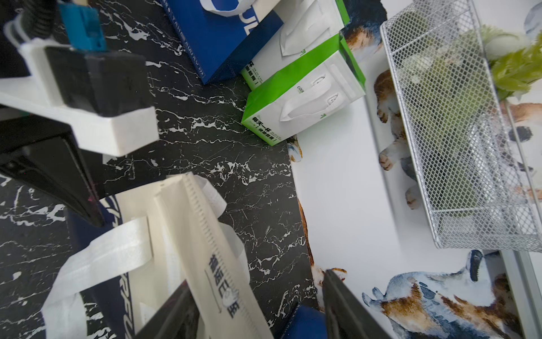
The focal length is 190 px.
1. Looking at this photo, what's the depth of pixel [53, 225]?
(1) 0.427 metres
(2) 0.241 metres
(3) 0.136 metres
(2) 0.241 metres
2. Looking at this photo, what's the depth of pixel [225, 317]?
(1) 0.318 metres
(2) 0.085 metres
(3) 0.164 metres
(2) 0.085 metres
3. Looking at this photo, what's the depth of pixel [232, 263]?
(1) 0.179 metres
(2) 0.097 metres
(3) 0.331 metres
(2) 0.097 metres
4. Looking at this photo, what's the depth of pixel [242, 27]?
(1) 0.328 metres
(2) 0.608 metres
(1) 0.328 metres
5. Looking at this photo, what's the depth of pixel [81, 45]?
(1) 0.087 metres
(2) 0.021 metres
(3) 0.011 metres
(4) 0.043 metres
(1) 0.087 metres
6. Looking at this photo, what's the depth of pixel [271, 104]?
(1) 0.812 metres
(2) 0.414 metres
(2) 0.414 metres
